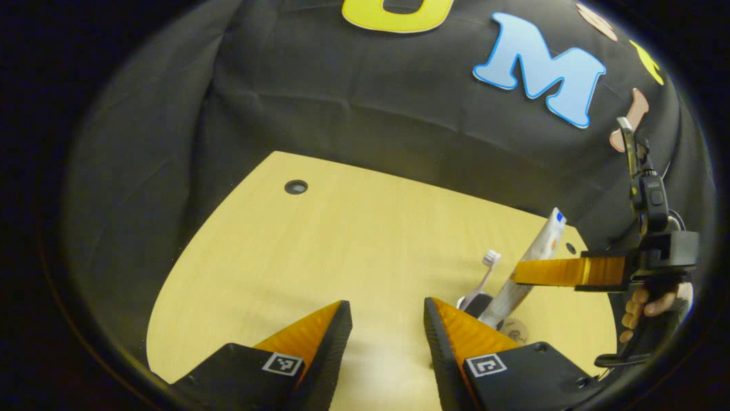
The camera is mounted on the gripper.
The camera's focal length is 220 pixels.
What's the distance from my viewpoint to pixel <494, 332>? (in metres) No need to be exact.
0.08 metres
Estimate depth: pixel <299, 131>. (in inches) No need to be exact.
26 inches
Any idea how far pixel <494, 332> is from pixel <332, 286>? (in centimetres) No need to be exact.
31 centimetres
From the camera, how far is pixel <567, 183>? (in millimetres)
529 millimetres
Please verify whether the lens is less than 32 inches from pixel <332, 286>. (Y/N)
Y
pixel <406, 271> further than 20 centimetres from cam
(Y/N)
Y
